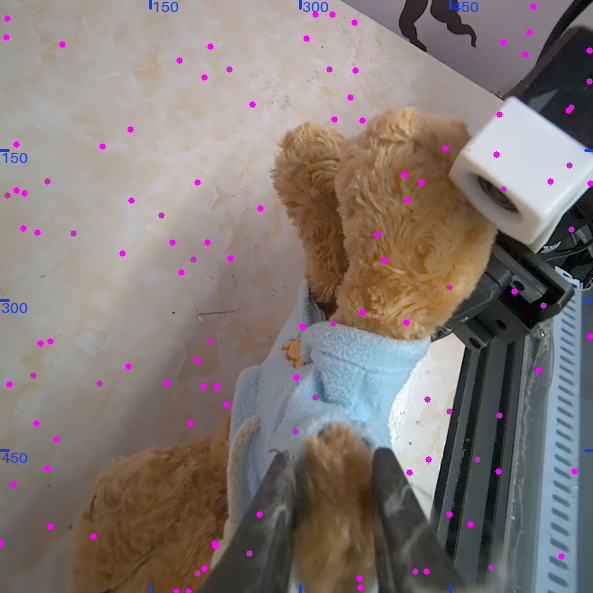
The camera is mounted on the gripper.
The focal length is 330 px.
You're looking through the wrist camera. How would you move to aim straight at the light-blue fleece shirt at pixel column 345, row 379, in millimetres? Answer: Right: 6 mm; up: 3 mm
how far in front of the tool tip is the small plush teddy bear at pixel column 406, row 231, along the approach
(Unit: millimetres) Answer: ~52 mm
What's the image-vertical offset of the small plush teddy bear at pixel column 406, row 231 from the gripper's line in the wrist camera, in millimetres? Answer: Up: 50 mm
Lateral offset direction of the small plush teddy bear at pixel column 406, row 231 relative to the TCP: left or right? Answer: Right
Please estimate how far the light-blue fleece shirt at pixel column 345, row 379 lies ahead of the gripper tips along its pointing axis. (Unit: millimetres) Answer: ~32 mm
